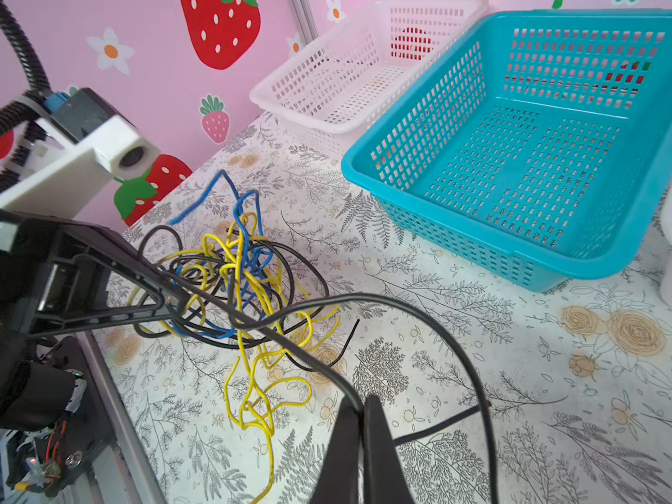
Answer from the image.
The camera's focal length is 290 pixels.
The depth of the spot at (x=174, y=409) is 0.347 meters.
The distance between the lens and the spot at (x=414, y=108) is 0.357 meters.
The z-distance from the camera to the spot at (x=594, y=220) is 0.255 meters.
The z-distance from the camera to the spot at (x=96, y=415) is 0.367 meters.
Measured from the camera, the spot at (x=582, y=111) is 0.369 meters away.
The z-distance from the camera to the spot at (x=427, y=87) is 0.359 meters.
